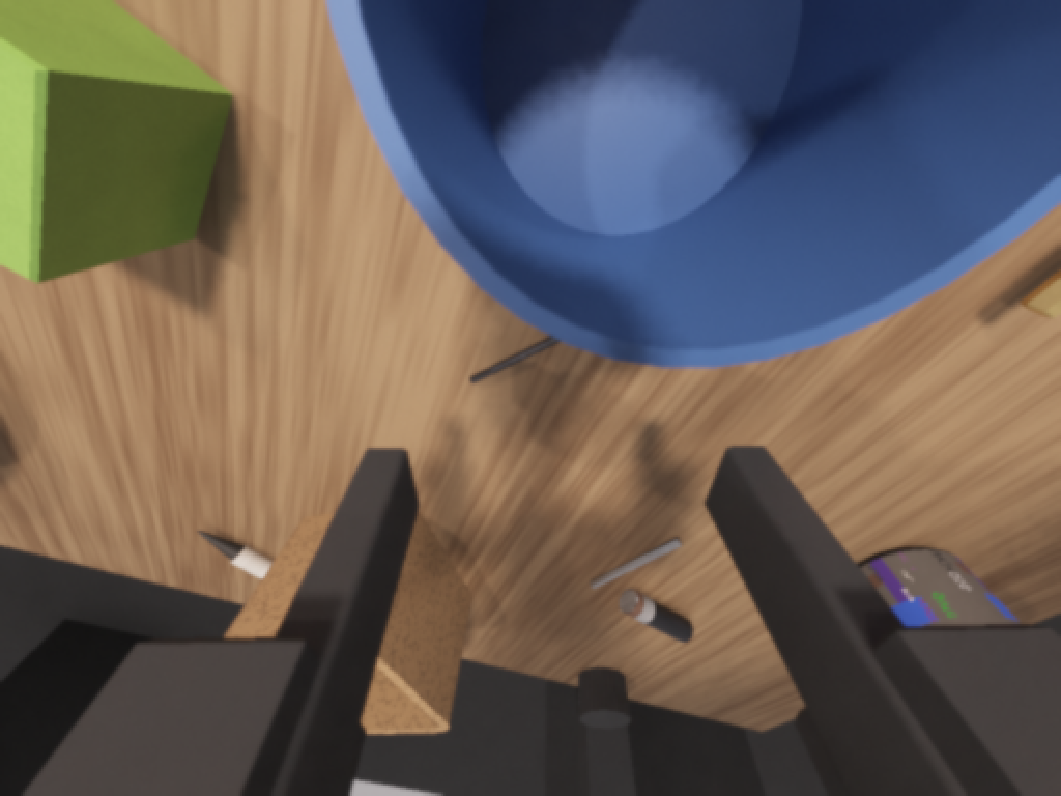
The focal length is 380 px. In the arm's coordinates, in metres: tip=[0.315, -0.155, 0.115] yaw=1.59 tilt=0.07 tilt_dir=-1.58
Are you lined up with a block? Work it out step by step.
Block: at (98, 137)
Where the gripper would land: (561, 344)
Gap right in the image ≈ -0.101 m
Gap up in the image ≈ 0.062 m
Image right, in the arm's axes = (cos(yaw), sin(yaw)) = (cos(1.59), sin(1.59)) = (-0.019, 1.000)
Image up, in the arm's axes = (-sin(yaw), cos(yaw)) = (-1.000, -0.019)
Move = gap right × image right + gap up × image up = -0.101 × (-0.019, 1.000) + 0.062 × (-1.000, -0.019) = (-0.060, -0.102) m
Target = tip + move = (0.315, -0.155) + (-0.060, -0.102) = (0.255, -0.257) m
Distance to move = √((-0.060)² + (-0.102)²) = 0.118 m
Lined up (within 0.02 m)? 0.118 ≥ 0.02, so no
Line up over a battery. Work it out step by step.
Battery: at (655, 616)
Where the gripper would land: (561, 344)
Gap right in the image ≈ 0.065 m
Gap up in the image ≈ -0.167 m
Image right, in the arm's axes = (cos(yaw), sin(yaw)) = (cos(1.59), sin(1.59)) = (-0.019, 1.000)
Image up, in the arm's axes = (-sin(yaw), cos(yaw)) = (-1.000, -0.019)
Move = gap right × image right + gap up × image up = 0.065 × (-0.019, 1.000) + (-0.167) × (-1.000, -0.019) = (0.166, 0.068) m
Target = tip + move = (0.315, -0.155) + (0.166, 0.068) = (0.481, -0.087) m
Distance to move = √(0.166² + 0.068²) = 0.179 m
Lined up before the move (within 0.02 m)? 0.179 ≥ 0.02, so no
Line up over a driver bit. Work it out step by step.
Driver bit: at (637, 562)
Where the gripper would land: (561, 344)
Gap right in the image ≈ 0.050 m
Gap up in the image ≈ -0.129 m
Image right, in the arm's axes = (cos(yaw), sin(yaw)) = (cos(1.59), sin(1.59)) = (-0.019, 1.000)
Image up, in the arm's axes = (-sin(yaw), cos(yaw)) = (-1.000, -0.019)
Move = gap right × image right + gap up × image up = 0.050 × (-0.019, 1.000) + (-0.129) × (-1.000, -0.019) = (0.128, 0.052) m
Target = tip + move = (0.315, -0.155) + (0.128, 0.052) = (0.443, -0.103) m
Distance to move = √(0.128² + 0.052²) = 0.138 m
Lined up before the move (within 0.02 m)? 0.138 ≥ 0.02, so no
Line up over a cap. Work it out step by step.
Cap: at (604, 697)
Where the gripper would land: (561, 344)
Gap right in the image ≈ 0.047 m
Gap up in the image ≈ -0.270 m
Image right, in the arm's axes = (cos(yaw), sin(yaw)) = (cos(1.59), sin(1.59)) = (-0.019, 1.000)
Image up, in the arm's axes = (-sin(yaw), cos(yaw)) = (-1.000, -0.019)
Move = gap right × image right + gap up × image up = 0.047 × (-0.019, 1.000) + (-0.270) × (-1.000, -0.019) = (0.269, 0.052) m
Target = tip + move = (0.315, -0.155) + (0.269, 0.052) = (0.584, -0.103) m
Distance to move = √(0.269² + 0.052²) = 0.274 m
Lined up before the move (within 0.02 m)? 0.274 ≥ 0.02, so no
